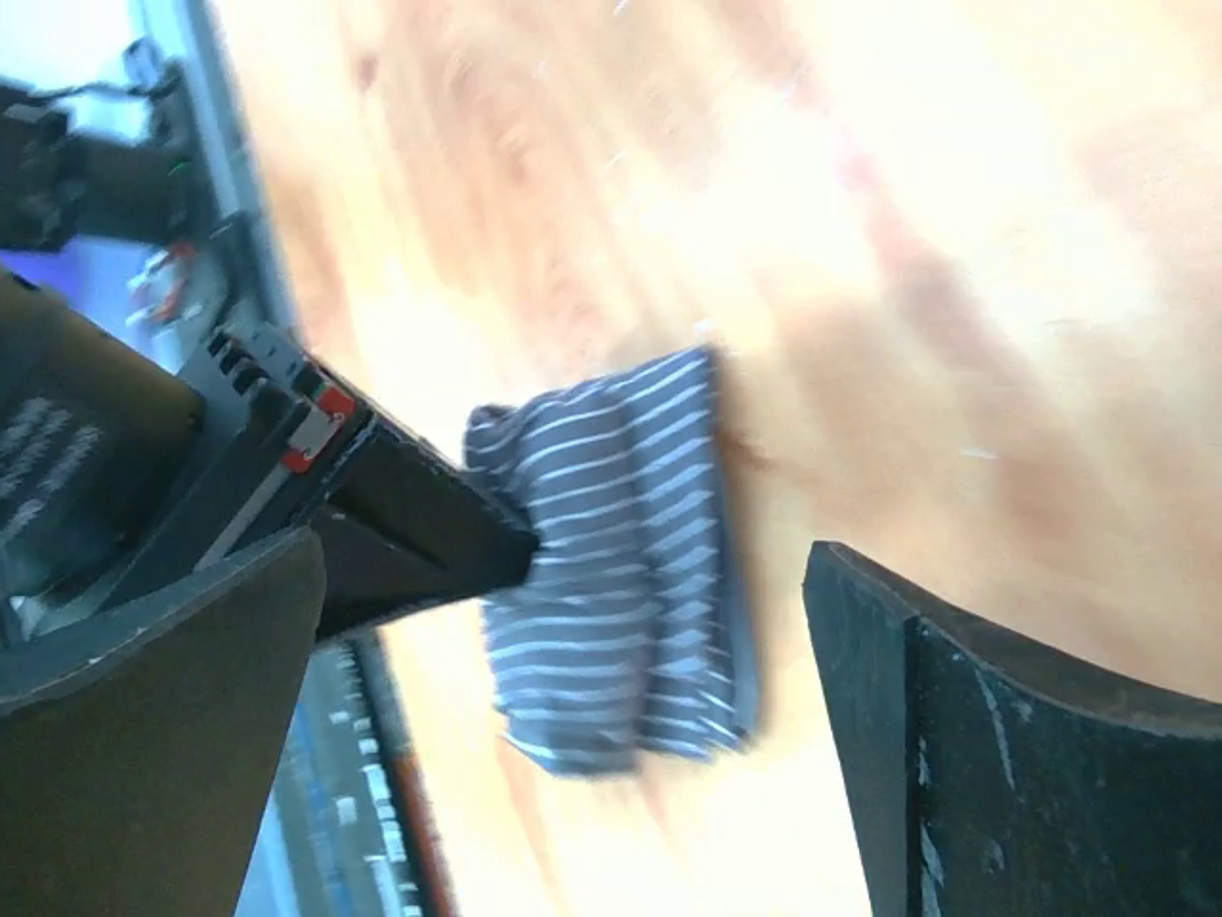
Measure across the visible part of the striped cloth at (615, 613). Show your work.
Actual span ≈ 10.6 cm
Endpoints: (583, 384), (635, 757)
Apparent span = √((635 - 583)² + (757 - 384)²) = 377 px
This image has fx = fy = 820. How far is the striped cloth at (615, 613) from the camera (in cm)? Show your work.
Depth = focal length · actual span / apparent span = 820 · 10.6 / 377 = 23.1 cm
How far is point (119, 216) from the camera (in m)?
0.476
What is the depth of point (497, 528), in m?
0.218
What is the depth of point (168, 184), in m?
0.492
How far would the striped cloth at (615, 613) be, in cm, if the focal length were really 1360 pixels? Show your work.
Depth = focal length · actual span / apparent span = 1360 · 10.6 / 377 = 38.2 cm
